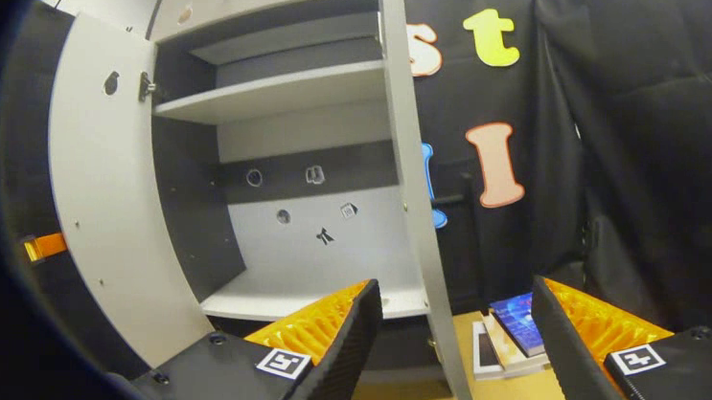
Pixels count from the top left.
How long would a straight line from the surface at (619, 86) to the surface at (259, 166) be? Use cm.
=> Somewhere around 97.4 cm.
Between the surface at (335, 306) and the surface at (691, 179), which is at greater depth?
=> The surface at (691, 179), by depth.
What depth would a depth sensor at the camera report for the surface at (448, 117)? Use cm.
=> Somewhere near 92.8 cm.
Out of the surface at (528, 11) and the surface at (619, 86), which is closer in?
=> It's the surface at (619, 86).
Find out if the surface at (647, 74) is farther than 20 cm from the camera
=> Yep
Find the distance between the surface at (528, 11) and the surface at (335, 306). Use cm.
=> 134.6 cm
